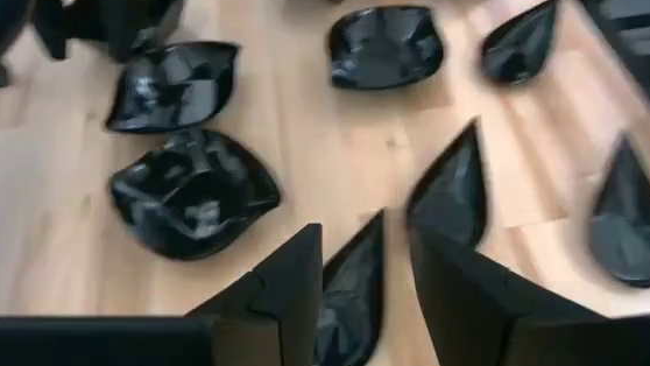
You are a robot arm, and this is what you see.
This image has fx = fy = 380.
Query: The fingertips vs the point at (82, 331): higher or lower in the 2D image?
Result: Higher
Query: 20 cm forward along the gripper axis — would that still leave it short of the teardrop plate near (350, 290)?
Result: No
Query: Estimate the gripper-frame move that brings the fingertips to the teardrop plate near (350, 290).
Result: Left 0.2 cm, then down 7.6 cm, then forward 8.1 cm
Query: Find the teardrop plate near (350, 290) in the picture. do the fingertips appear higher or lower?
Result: Higher
